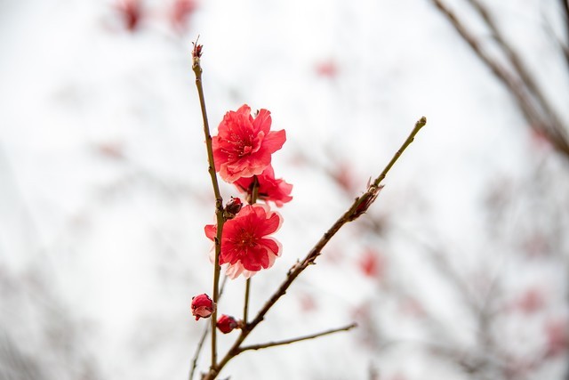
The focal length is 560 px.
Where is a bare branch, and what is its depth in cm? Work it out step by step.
Location: (297, 339)
Edge pixels: (239, 351), (356, 326)
Size in the image = sqrt((356 - 239)^2 + (351 - 326)^2) = 120 px
Physical size: about 6.1 cm
Depth = focal length * physical size / size in the image = 560 * 6.1 / 120 = 28.5 cm
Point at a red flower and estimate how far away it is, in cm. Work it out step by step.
Location: (244, 144)
Edge pixels: (221, 177), (268, 111)
Size in the image = sqrt((268 - 221)^2 + (177 - 111)^2) = 81 px
Physical size: about 4.2 cm
Depth = focal length * physical size / size in the image = 560 * 4.2 / 81 = 29.0 cm
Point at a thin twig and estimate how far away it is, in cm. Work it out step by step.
Location: (216, 190)
Edge pixels: (200, 45), (213, 366)
Size in the image = sqrt((213 - 200)^2 + (366 - 45)^2) = 321 px
Physical size: about 14.5 cm
Depth = focal length * physical size / size in the image = 560 * 14.5 / 321 = 25.3 cm
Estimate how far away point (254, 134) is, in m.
0.29
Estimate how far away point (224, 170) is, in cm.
27.9
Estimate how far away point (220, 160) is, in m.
0.29
